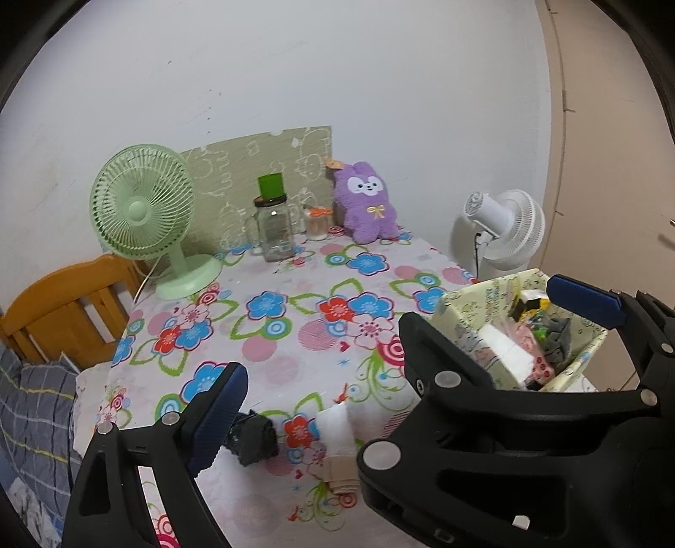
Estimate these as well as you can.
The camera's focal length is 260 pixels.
narrower than 0.04 meters, the small jar?
Answer:
No.
Is the green fan at pixel column 144, row 211 nearer the camera than the white fan at pixel column 506, row 228, or is it the reverse?
Answer:
The green fan.
Can you tell how far the purple plush rabbit is from the camera (meters)?
Answer:
Approx. 0.582 meters.
Judging from the image, how far is the rolled dark grey sock at pixel column 252, row 439 from the flowered tablecloth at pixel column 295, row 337 (meters)?
Answer:
Approx. 0.179 meters.
